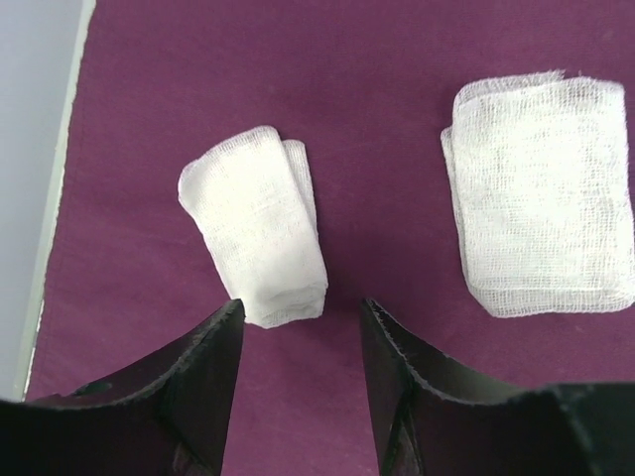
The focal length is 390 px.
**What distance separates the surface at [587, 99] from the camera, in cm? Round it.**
I'd estimate 11 cm.

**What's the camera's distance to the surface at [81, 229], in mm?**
Roughly 195 mm.

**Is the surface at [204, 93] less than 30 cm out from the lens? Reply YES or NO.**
YES

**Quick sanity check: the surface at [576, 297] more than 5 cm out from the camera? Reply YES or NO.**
YES

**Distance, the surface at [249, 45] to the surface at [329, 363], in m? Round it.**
Straight line: 0.13 m.

